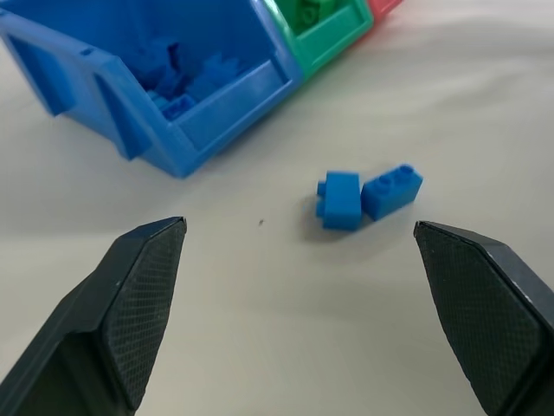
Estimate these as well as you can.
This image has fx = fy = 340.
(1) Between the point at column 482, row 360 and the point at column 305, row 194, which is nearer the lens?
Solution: The point at column 482, row 360
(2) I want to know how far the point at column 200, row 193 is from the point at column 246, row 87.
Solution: Around 2.9 inches
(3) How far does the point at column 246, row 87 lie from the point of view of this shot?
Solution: Around 8.6 inches
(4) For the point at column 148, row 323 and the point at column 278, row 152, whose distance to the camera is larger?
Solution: The point at column 278, row 152
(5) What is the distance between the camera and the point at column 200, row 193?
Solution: Around 8.6 inches
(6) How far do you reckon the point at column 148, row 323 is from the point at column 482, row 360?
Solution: Around 2.8 inches
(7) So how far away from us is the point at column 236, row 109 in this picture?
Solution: Around 8.4 inches
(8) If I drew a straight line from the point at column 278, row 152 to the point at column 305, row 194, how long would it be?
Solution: Around 1.8 inches
